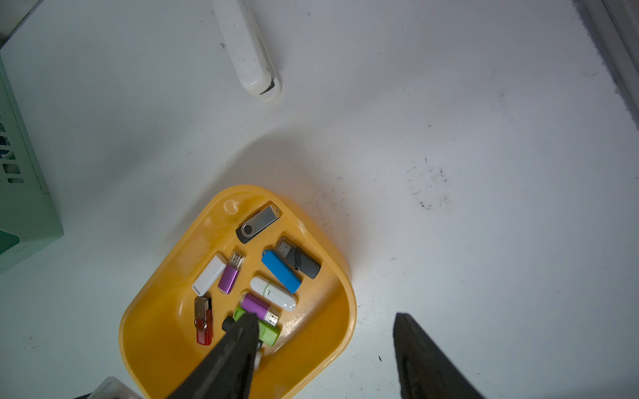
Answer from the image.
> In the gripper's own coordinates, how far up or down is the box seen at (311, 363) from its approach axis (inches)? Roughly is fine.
down 5 inches
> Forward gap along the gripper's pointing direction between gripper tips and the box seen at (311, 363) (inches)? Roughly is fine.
about 2 inches
